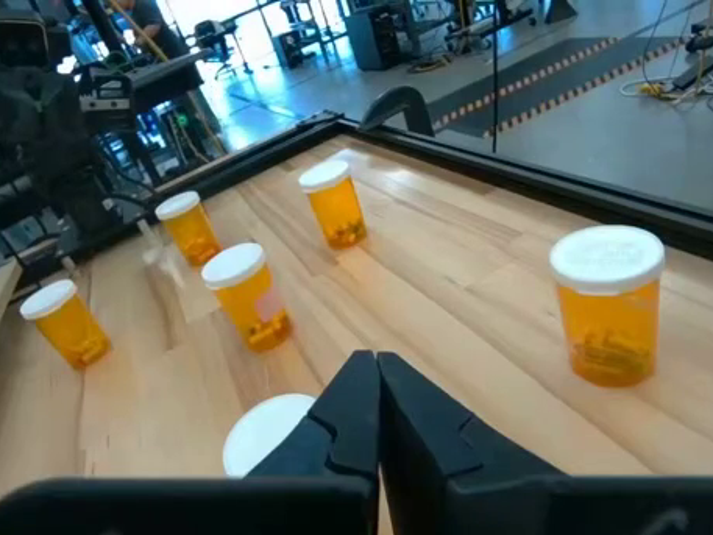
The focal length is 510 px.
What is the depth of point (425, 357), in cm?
30.2
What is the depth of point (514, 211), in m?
0.403
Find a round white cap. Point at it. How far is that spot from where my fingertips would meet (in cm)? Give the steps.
Where the fingertips would meet: pixel (381, 370), depth ≈ 10.9 cm
Round white cap: pixel (270, 420), depth ≈ 20.4 cm
Forward = object depth - fingertip depth = 20.4 - 10.9 = 9.5 cm
Right of the fingertips ≈ -3.5 cm
Down from the fingertips ≈ 3.6 cm
Distance = sqrt(forward^2 + right^2 + down^2) = sqrt(9.5^2 + (-3.5)^2 + 3.6^2) = 10.7 cm
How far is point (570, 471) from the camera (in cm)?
21.4
